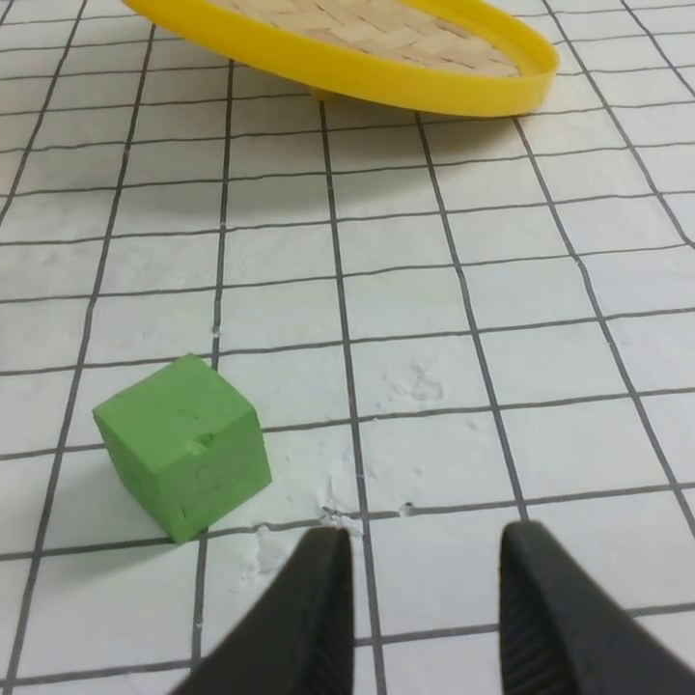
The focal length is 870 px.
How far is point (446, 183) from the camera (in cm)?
39.3
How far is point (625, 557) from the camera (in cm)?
24.7
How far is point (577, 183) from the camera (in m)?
0.390
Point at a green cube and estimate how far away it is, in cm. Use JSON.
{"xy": [180, 423], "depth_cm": 24.5}
